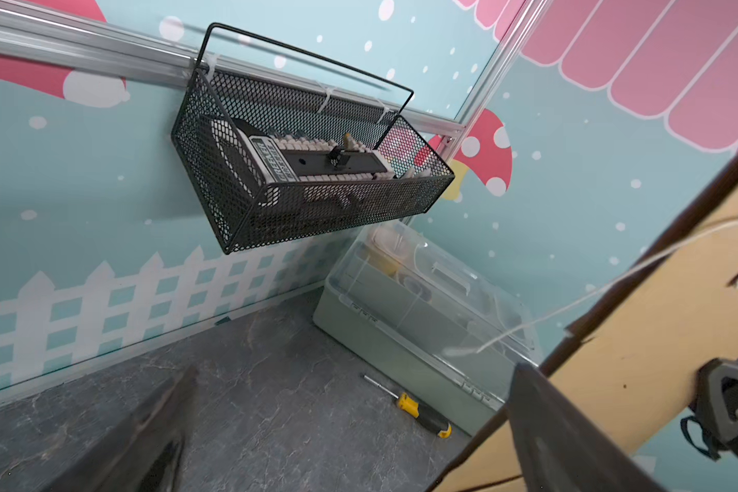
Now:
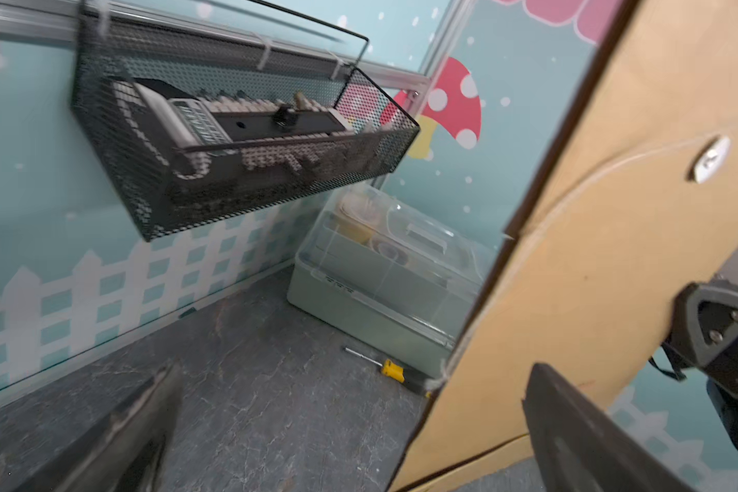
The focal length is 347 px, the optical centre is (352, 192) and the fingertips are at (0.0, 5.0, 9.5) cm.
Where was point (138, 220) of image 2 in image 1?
[220, 236]
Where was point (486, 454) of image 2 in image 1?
[499, 482]
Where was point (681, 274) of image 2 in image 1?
[710, 353]
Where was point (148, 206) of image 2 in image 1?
[228, 224]
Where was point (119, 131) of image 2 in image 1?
[211, 160]
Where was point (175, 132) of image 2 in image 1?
[255, 166]
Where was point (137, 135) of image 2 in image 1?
[226, 164]
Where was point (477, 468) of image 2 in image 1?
out of view
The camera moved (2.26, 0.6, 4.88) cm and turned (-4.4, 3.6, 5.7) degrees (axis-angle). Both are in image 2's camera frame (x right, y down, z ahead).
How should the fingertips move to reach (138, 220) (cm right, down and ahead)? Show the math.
Same point in image 1: (220, 236)
Lens distortion: small
Without the rotation = (220, 236) rotated by (4.4, -3.6, -5.7) degrees = (199, 224)
Disparity in x = 199 − 138 = 61 px
Pixels from centre = 199 − 352 = -153 px
Depth = (focal length × move right − pixels from centre × move ahead) ÷ disparity = (347 × 2.26 − (-153) × 4.88) ÷ 61 = (784.22 − (-746.64)) ÷ 61 = 1530.86 ÷ 61 = 25.1 cm
Right of the camera ≈ -15.6 cm
Down from the camera ≈ 1.9 cm
Offset = (right, down, depth) − fingertips = (-15.6, 1.9, 25.1) − (0.0, 5.0, 9.5) = (-15.6, -3.1, 15.6) cm
Between the fingers? no
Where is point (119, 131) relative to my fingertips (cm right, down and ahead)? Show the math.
Same point in image 1: (211, 160)
Lens distortion: small
Without the rotation = (211, 160) rotated by (4.4, -3.6, -5.7) degrees = (180, 147)
Disparity in x = 180 − 119 = 61 px
Pixels from centre = 180 − 352 = -172 px
Depth = (focal length × move right − pixels from centre × move ahead) ÷ disparity = (347 × 2.26 − (-172) × 4.88) ÷ 61 = (784.22 − (-839.36)) ÷ 61 = 1623.58 ÷ 61 = 26.6 cm
Right of the camera ≈ -18.0 cm
Down from the camera ≈ -4.4 cm
Offset = (right, down, depth) − fingertips = (-18.0, -4.4, 26.6) − (0.0, 5.0, 9.5) = (-18.0, -9.4, 17.1) cm
Between the fingers? no
